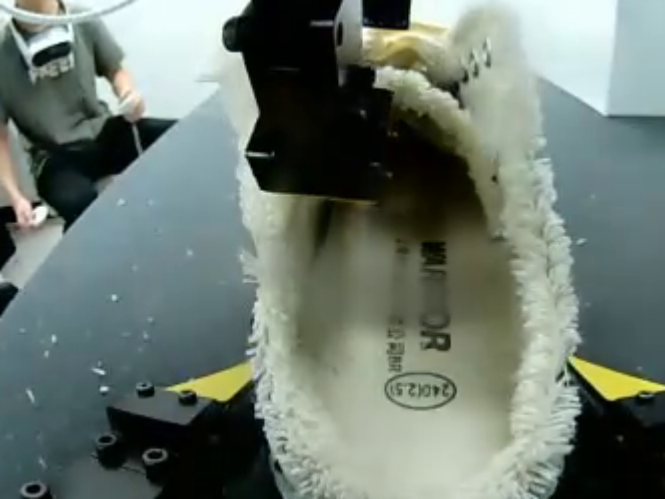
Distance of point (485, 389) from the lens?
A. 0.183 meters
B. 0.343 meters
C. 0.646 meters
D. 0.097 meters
D. 0.097 meters
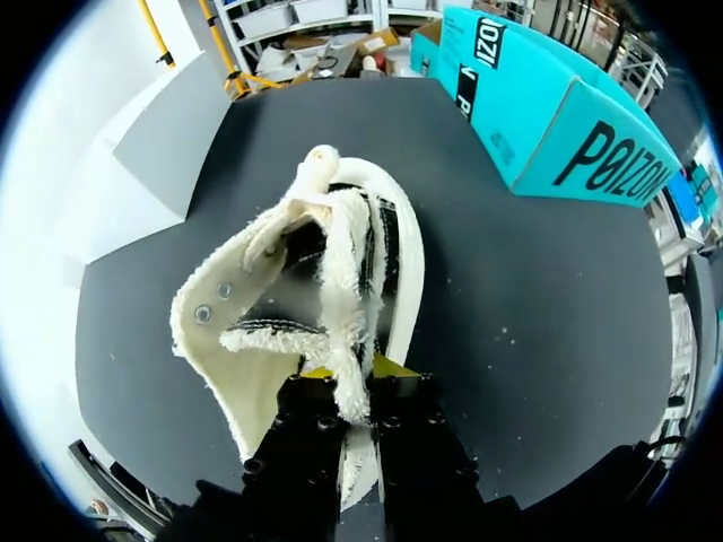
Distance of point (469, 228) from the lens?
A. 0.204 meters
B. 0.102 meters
A. 0.204 meters
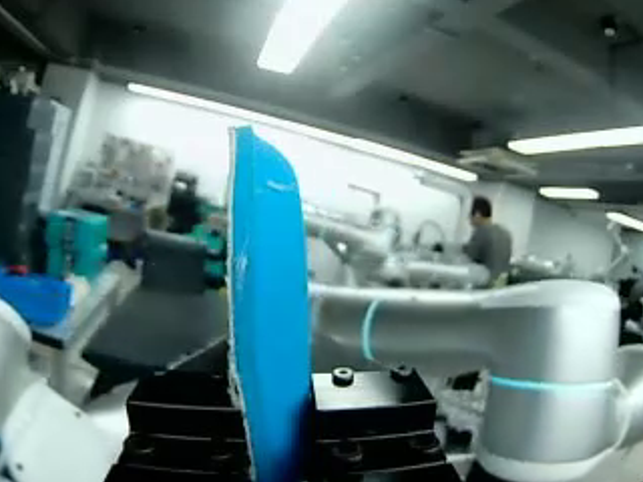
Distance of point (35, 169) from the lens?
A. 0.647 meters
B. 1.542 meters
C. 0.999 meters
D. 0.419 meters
B. 1.542 meters
